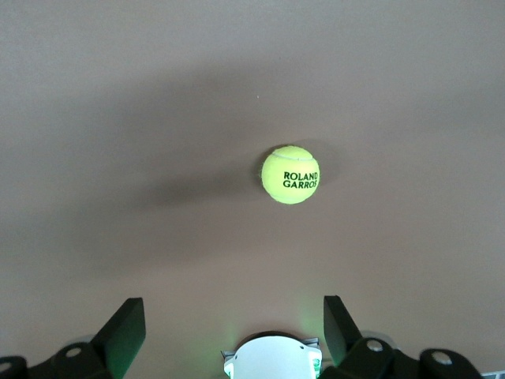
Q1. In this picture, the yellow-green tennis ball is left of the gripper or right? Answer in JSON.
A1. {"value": "right"}

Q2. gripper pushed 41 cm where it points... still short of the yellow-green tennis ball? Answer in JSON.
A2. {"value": false}

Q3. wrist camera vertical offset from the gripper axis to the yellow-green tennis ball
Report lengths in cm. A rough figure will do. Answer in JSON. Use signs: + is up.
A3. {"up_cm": 6}

